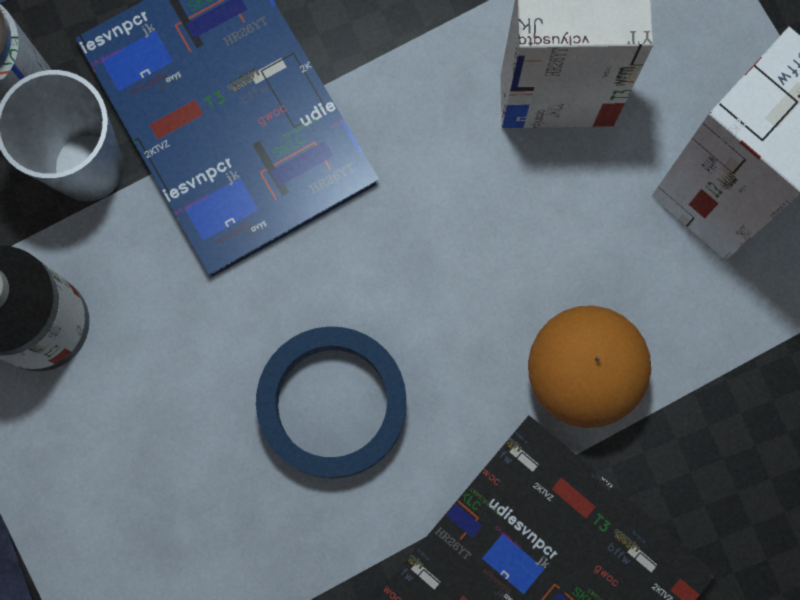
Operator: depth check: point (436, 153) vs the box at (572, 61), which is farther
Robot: Looks like point (436, 153).
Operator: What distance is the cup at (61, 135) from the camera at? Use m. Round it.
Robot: Close to 0.98 metres.
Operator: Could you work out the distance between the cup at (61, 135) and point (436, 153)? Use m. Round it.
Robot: Looks like 0.27 metres.
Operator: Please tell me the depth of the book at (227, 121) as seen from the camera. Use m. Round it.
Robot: Roughly 0.99 metres from the viewpoint.
